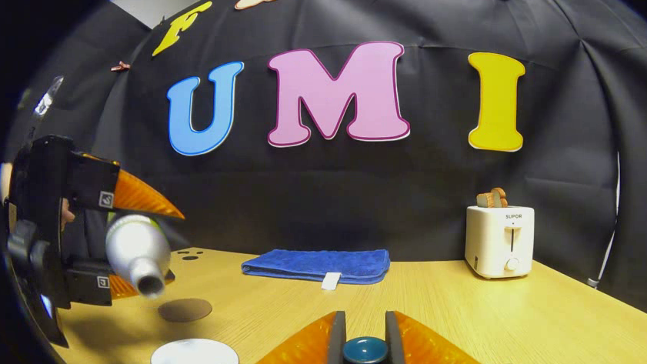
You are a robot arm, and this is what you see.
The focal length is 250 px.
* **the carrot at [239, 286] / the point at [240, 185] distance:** no carrot visible
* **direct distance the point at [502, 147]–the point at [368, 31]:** 20.4 inches
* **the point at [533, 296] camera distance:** 10.5 inches
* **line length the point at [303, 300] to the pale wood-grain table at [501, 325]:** 13.1 inches
